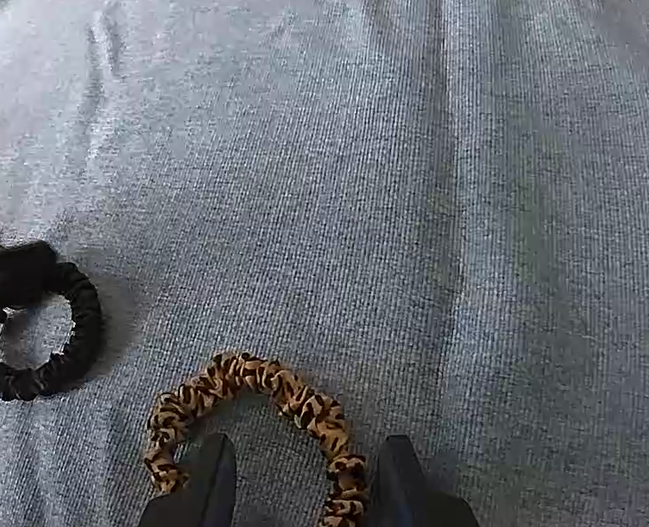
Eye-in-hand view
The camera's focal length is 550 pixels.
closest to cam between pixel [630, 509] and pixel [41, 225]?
pixel [630, 509]
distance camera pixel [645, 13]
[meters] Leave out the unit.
0.16
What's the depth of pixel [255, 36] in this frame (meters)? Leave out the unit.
0.21
